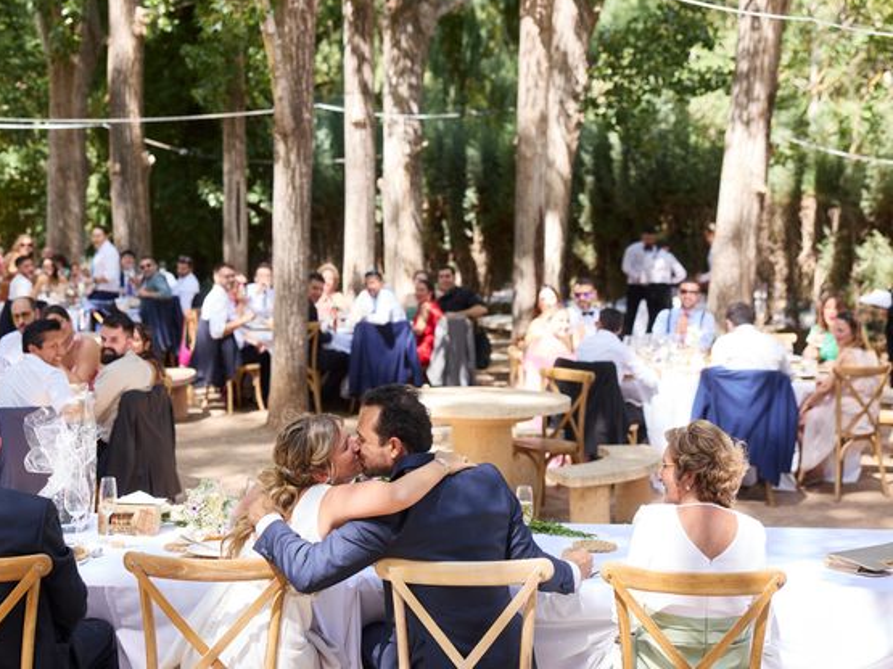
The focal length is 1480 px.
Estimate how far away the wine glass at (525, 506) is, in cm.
485.5
